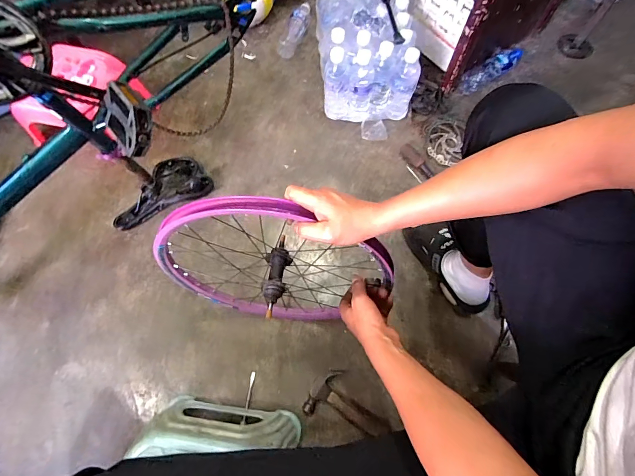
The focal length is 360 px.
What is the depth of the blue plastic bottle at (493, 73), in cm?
108.5
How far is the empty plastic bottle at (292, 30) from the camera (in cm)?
113.1
